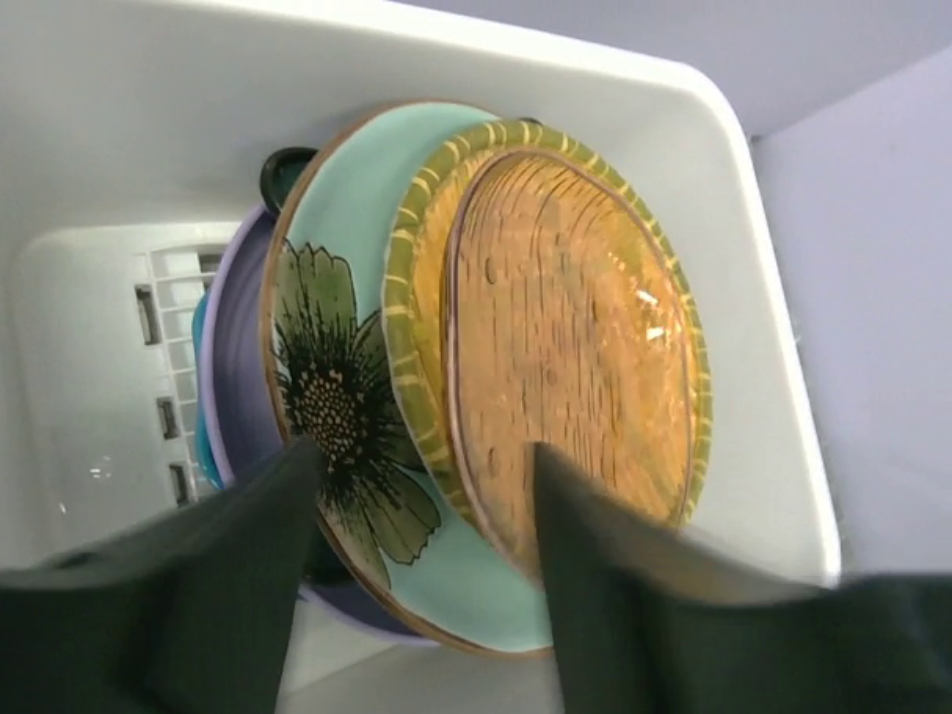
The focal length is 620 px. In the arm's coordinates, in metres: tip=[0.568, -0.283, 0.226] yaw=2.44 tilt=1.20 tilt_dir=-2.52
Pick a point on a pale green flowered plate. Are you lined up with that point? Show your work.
Pale green flowered plate: at (334, 377)
Going straight down, the gripper lands at: (359, 466)
Offset right in the image ≈ -0.008 m
Offset up in the image ≈ 0.027 m
Image right, in the arm's axes = (cos(yaw), sin(yaw)) = (cos(2.44), sin(2.44)) = (-0.764, 0.645)
Image up, in the arm's axes = (-sin(yaw), cos(yaw)) = (-0.645, -0.764)
Move = offset right * image right + offset up * image up = -0.008 * (-0.764, 0.645) + 0.027 * (-0.645, -0.764) = (-0.011, -0.026) m
New position = tip + move = (0.568, -0.283) + (-0.011, -0.026) = (0.557, -0.309) m
Length of the move = sqrt((-0.011)^2 + (-0.026)^2) = 0.028 m
Lined up (within 0.02 m)? 0.028 >= 0.02, so no
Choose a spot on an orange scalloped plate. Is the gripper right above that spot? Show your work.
Orange scalloped plate: at (577, 346)
Going straight down, the gripper lands at: (359, 466)
Offset right in the image ≈ 0.098 m
Offset up in the image ≈ 0.056 m
Image right, in the arm's axes = (cos(yaw), sin(yaw)) = (cos(2.44), sin(2.44)) = (-0.764, 0.645)
Image up, in the arm's axes = (-sin(yaw), cos(yaw)) = (-0.645, -0.764)
Move = offset right * image right + offset up * image up = 0.098 * (-0.764, 0.645) + 0.056 * (-0.645, -0.764) = (-0.111, 0.020) m
New position = tip + move = (0.568, -0.283) + (-0.111, 0.020) = (0.457, -0.263) m
Length of the move = sqrt((-0.111)^2 + 0.020^2) = 0.113 m
Lined up (within 0.02 m)? 0.113 >= 0.02, so no
